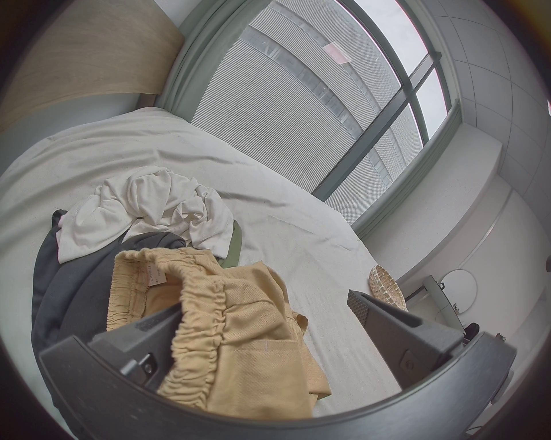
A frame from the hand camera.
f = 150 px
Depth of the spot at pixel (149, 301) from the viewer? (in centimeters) 12.4
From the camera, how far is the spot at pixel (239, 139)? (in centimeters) 104.4
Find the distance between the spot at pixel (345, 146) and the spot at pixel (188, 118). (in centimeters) 138.6
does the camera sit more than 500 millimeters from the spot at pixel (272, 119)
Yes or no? yes
